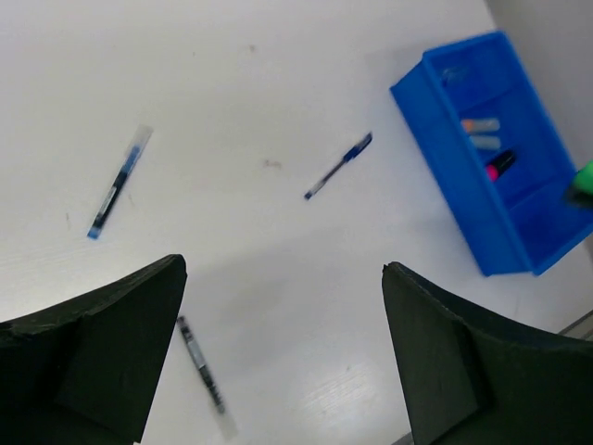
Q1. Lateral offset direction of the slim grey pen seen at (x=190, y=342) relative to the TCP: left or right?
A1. left

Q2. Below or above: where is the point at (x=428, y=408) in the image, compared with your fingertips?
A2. below

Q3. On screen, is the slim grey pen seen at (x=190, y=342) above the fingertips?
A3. no

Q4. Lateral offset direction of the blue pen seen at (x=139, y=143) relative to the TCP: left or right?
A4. left

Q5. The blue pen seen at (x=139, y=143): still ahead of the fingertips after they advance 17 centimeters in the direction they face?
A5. yes

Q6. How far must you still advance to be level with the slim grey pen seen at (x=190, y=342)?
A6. 2.6 inches

